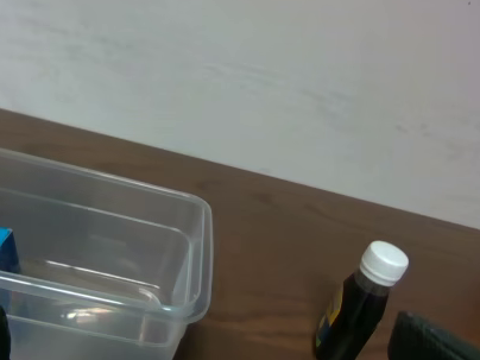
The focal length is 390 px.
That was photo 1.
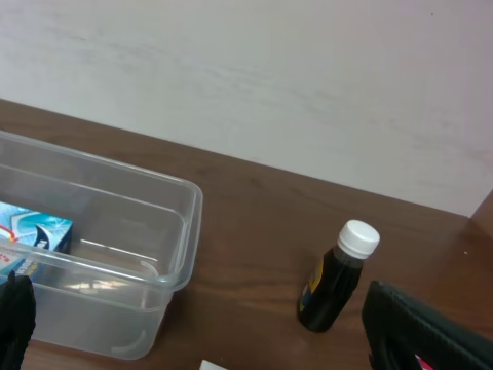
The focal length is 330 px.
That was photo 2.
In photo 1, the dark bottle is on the right.
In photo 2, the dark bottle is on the right.
